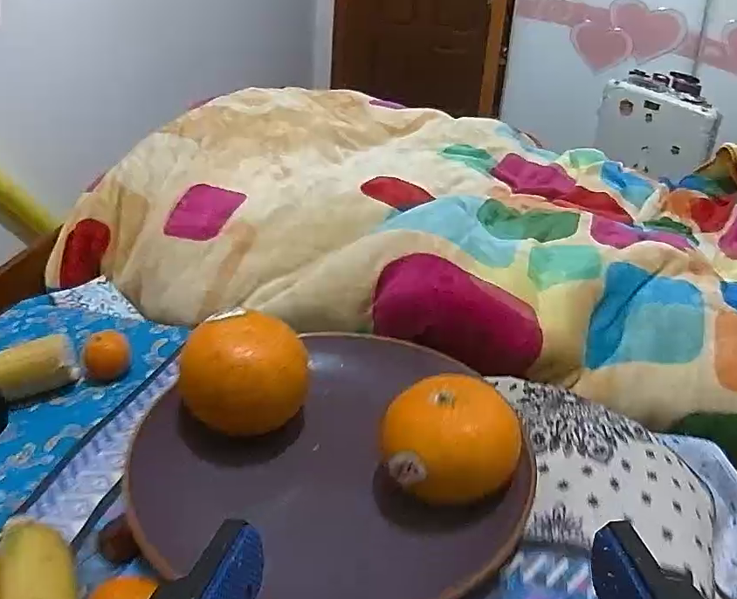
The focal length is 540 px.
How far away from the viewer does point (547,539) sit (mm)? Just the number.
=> 215
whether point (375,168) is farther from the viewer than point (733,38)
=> No.
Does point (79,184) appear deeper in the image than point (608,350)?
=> Yes.
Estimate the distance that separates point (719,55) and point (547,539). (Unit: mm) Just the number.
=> 1995
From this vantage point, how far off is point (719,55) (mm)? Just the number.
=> 1495
